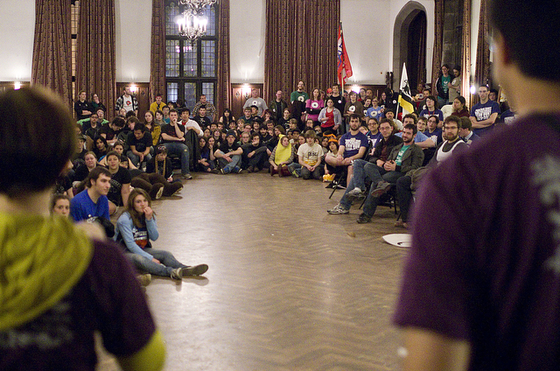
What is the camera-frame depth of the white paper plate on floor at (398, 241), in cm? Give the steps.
Edges: (382, 239), (411, 239)
Physical span parallel to the image plane ≈ 30.4 cm
Apparent span = 411 - 382 = 29 px
Focal length ≈ 580 px
Distance from the camera = focal length * physical span / apparent span = 580 * 30.4 / 29 = 608.0 cm
